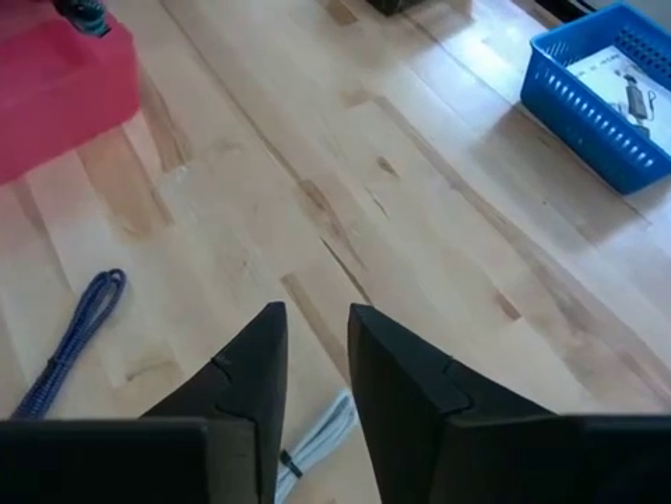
Along the gripper's pointing direction, would the blue bin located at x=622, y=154 lie beyond a 21 inches advance? (yes/no)
Answer: No.
left shift needed to align gripper with the blue bin? (yes/no)
Answer: No.
